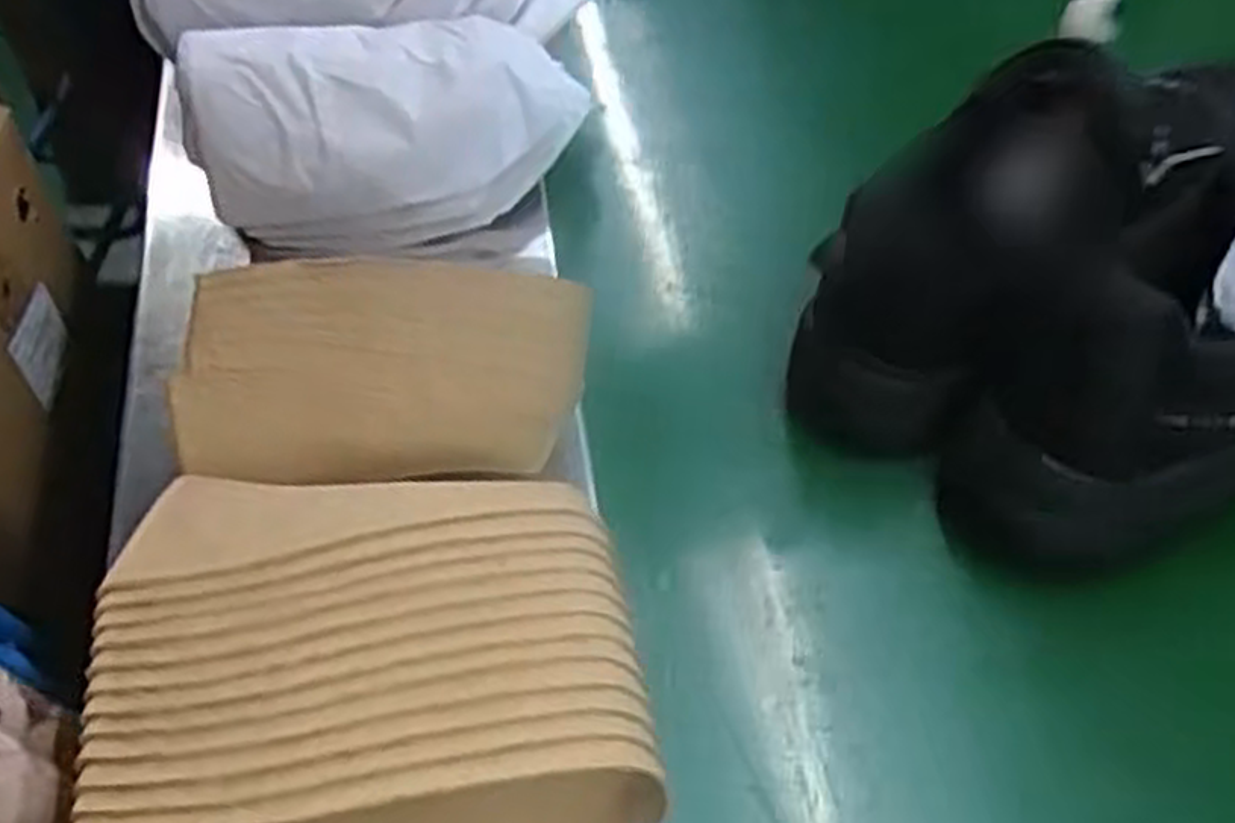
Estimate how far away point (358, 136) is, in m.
0.65
